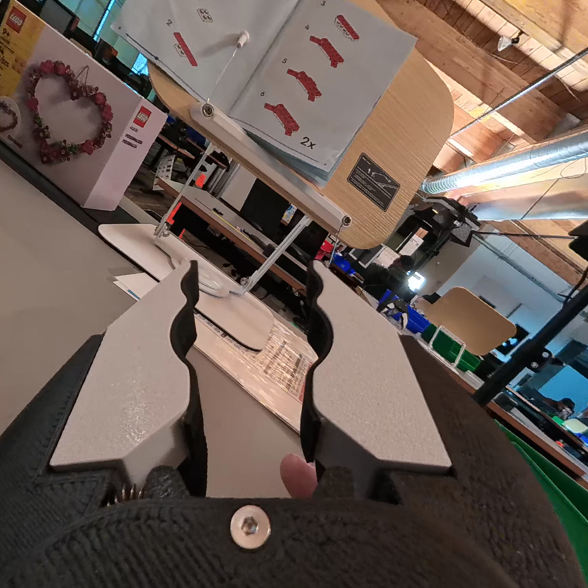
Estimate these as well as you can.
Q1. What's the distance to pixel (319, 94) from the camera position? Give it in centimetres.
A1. 34.0cm

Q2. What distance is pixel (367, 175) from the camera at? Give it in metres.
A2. 0.427m

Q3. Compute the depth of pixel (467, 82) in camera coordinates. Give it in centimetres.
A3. 398.6cm

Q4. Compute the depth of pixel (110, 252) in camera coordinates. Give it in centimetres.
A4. 32.1cm

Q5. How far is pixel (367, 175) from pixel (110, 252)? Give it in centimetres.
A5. 31.2cm

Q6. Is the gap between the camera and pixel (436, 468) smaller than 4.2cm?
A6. no

